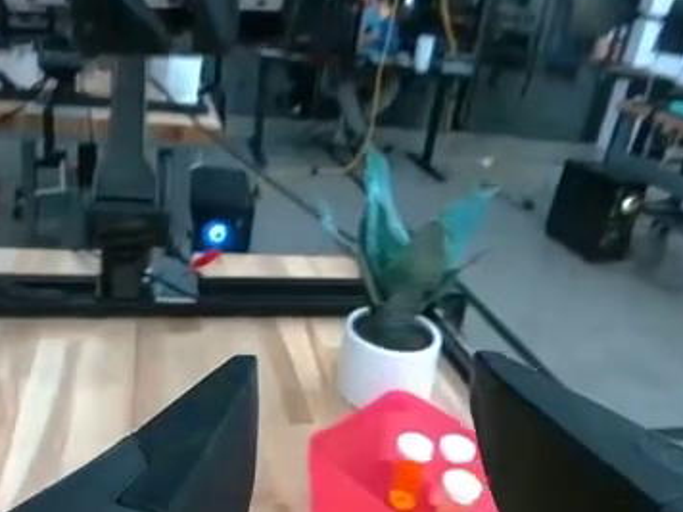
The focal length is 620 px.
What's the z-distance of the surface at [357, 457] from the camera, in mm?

Looks like 532 mm.

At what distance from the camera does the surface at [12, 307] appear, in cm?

67.5 cm or so.

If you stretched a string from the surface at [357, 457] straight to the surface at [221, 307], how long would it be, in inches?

~11.3 in

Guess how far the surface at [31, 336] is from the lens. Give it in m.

Somewhere near 0.650 m.

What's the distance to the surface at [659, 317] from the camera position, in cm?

I'd say 302.3 cm.

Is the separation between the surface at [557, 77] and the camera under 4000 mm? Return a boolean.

False

